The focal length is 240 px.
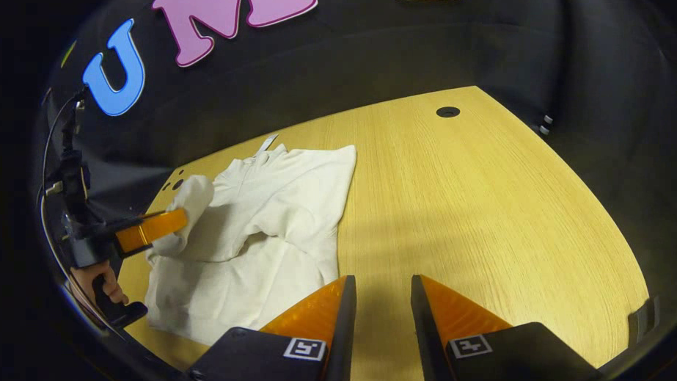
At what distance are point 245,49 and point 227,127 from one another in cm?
28.8

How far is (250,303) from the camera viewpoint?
11.02 inches

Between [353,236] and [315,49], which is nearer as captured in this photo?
[353,236]

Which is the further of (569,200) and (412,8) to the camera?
(412,8)

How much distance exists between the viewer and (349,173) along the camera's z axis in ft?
1.341

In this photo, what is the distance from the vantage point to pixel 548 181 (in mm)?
251

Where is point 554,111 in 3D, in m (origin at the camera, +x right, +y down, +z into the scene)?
(0.597, -0.252, 0.416)

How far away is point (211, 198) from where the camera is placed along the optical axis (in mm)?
383

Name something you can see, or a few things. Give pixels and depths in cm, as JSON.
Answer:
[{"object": "garment", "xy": [260, 225], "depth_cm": 33.7}]

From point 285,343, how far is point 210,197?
0.371m

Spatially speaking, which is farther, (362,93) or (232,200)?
(362,93)

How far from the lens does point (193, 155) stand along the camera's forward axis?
0.733 metres

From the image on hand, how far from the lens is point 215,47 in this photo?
0.395 meters

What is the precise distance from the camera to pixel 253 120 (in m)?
0.628

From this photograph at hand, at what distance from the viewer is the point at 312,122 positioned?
0.653 m

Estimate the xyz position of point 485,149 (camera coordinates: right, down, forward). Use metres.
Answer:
(0.256, -0.081, 0.352)

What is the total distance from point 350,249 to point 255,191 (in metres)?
0.265

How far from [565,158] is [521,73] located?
1.003ft
